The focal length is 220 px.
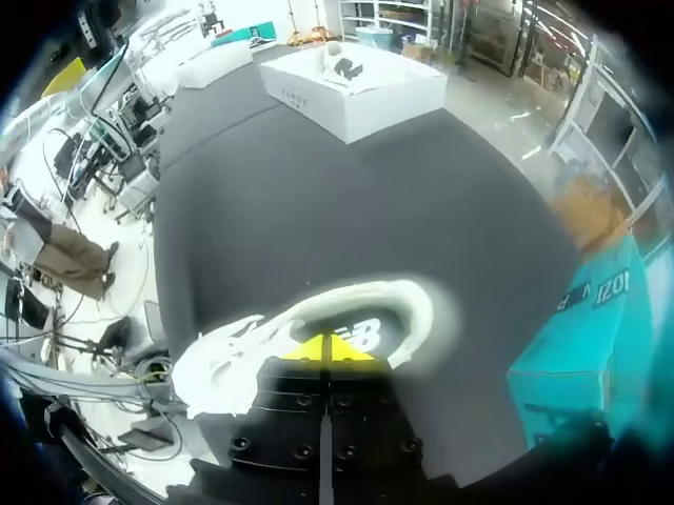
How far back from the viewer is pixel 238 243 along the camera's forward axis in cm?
29.9

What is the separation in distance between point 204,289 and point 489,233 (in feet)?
1.367

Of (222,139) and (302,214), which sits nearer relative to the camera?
(302,214)

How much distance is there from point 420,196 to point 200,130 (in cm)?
57.6

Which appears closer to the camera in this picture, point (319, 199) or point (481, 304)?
point (481, 304)

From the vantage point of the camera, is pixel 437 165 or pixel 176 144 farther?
pixel 176 144

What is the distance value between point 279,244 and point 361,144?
226mm

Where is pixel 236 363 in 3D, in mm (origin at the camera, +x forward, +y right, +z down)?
(167, -83, 97)

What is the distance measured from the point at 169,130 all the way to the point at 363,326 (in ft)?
2.734

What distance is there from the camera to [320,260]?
10.82 inches

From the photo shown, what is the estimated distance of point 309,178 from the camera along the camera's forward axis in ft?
1.089

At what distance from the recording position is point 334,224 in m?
0.293

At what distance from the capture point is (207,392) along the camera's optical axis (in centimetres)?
16.1

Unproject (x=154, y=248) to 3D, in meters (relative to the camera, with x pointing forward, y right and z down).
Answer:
(0.322, -0.330, -0.009)

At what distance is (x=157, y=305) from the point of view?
84.2cm

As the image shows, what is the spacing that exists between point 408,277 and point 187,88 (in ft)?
4.350

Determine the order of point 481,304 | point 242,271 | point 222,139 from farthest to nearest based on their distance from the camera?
1. point 222,139
2. point 242,271
3. point 481,304

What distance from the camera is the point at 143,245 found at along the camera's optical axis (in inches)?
51.93

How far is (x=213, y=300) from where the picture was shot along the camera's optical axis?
269 mm

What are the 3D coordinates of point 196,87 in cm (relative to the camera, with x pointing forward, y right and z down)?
(70.4, -64.8, -80.6)

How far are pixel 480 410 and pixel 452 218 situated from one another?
0.265m

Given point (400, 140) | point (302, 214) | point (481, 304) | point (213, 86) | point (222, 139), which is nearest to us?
point (481, 304)

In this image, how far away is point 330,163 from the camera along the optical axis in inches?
13.41
